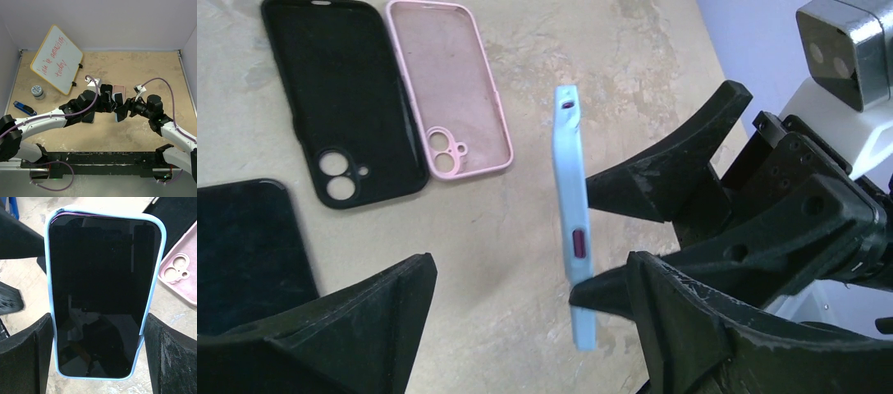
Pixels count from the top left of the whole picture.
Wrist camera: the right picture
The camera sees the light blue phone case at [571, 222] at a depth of 15.4 cm.
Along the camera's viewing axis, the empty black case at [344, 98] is 25.1 cm out.
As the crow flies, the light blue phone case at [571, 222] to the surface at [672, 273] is 5.2 cm.
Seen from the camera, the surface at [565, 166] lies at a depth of 14.1 cm.
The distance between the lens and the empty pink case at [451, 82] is 29.9 cm.
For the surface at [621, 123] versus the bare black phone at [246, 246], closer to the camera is the bare black phone at [246, 246].
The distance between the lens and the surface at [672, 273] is 11.4 cm.
